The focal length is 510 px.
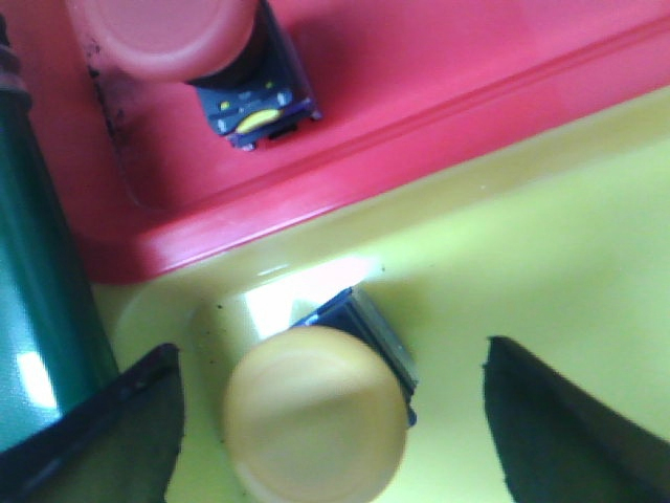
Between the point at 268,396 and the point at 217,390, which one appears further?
the point at 217,390

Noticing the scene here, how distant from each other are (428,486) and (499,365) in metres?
0.092

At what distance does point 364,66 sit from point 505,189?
0.211ft

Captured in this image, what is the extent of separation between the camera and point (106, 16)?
4.39 inches

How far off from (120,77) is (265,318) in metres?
0.105

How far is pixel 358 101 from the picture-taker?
18.0 cm

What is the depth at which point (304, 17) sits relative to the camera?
0.185 meters

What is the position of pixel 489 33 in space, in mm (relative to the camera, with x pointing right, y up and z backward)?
(53, 70, -176)

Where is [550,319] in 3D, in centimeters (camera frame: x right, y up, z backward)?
(7.3, -2.6, -17.2)

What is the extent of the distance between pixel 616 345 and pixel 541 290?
0.029 metres

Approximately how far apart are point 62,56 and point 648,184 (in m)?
0.205

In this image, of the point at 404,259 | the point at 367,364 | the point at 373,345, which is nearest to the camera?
the point at 367,364

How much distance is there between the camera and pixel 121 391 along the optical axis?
9.0 centimetres

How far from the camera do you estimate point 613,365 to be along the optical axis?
16.9 cm

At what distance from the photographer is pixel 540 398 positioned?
0.089m

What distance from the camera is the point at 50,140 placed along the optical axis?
6.22 inches

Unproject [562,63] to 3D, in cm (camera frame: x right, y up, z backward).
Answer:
(6.9, 5.2, -15.5)

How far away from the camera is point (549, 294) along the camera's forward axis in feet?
0.566

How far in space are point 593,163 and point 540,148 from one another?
32mm

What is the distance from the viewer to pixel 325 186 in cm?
15.2

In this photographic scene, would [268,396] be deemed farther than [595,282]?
No

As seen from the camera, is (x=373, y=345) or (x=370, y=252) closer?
(x=373, y=345)

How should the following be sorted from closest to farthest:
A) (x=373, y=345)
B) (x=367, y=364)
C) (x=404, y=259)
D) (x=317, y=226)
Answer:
1. (x=367, y=364)
2. (x=373, y=345)
3. (x=317, y=226)
4. (x=404, y=259)
